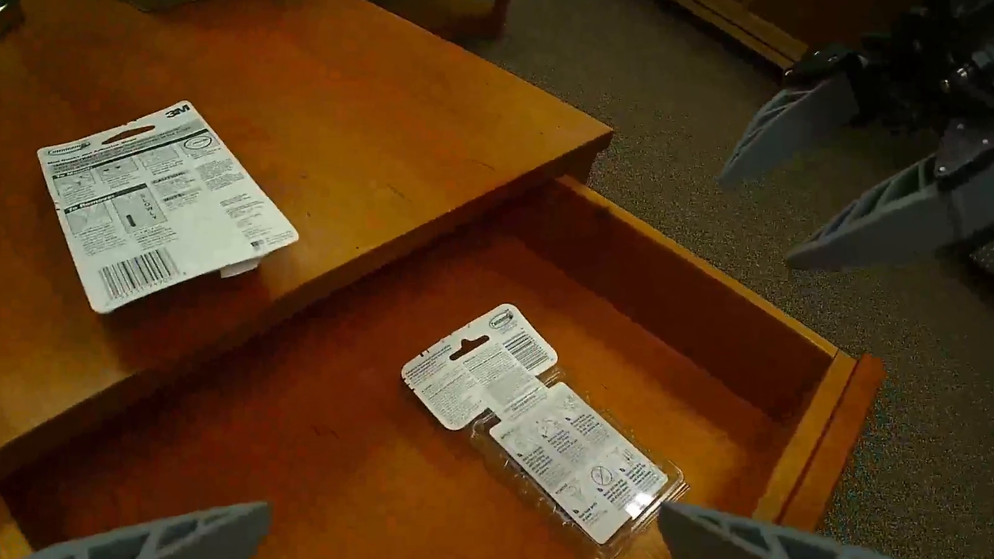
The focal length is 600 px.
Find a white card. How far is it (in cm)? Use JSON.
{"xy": [566, 447], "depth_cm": 36.1}
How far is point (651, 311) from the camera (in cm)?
47.6
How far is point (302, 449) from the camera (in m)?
0.362
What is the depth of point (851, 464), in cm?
111.0
